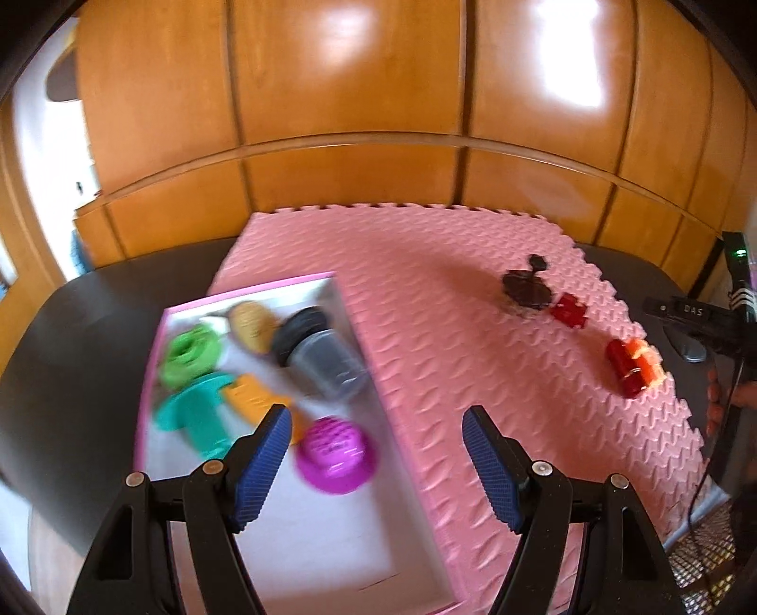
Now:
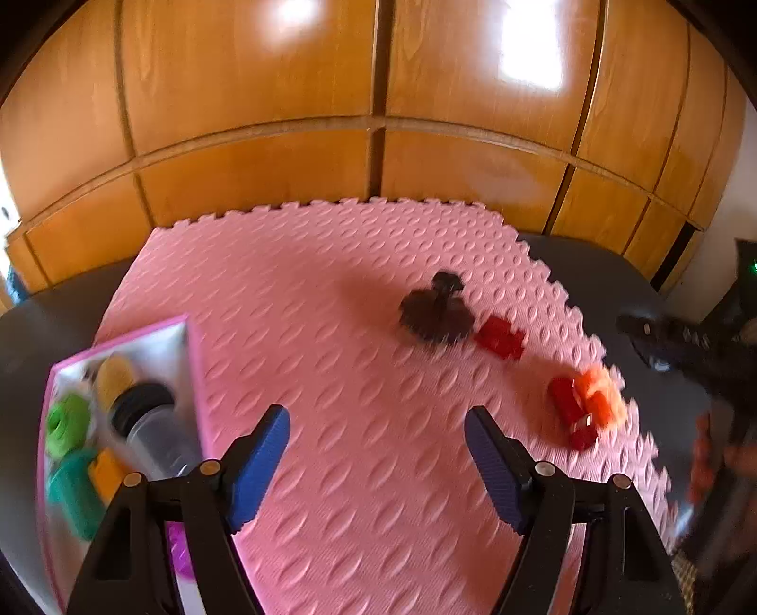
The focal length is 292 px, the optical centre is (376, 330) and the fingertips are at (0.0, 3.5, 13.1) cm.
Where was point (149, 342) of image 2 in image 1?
[289, 292]
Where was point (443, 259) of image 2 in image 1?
[520, 255]
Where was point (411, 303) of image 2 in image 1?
[509, 278]
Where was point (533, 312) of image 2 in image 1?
[590, 299]
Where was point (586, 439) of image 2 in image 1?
[636, 385]
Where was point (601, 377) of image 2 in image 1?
[642, 345]
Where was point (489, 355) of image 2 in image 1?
[562, 324]
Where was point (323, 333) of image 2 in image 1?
[443, 298]
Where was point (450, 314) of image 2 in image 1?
[538, 287]
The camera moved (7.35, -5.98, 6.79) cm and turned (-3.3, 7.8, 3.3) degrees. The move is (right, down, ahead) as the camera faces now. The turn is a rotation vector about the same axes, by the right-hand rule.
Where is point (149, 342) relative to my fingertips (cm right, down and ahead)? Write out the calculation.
Match in image 1: (289, 292)
Lens distortion: too large to triangulate
Estimated depth ~ 20.4 cm
Right of the camera ~ -20.4 cm
Down from the camera ~ 1.1 cm
Offset = (right, down, depth) - fingertips = (-20.4, 1.1, 20.4) - (0.0, 3.5, 13.1) = (-20.4, -2.4, 7.3) cm
Between the fingers? no
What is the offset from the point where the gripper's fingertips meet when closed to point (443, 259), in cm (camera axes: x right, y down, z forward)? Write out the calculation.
Match in image 1: (520, 255)
Lens distortion: too large to triangulate
Estimated depth ~ 34.3 cm
Right of the camera ~ 8.2 cm
Down from the camera ~ -8.7 cm
Offset = (right, down, depth) - fingertips = (8.2, -8.7, 34.3) - (0.0, 3.5, 13.1) = (8.2, -12.2, 21.2) cm
Between the fingers? no
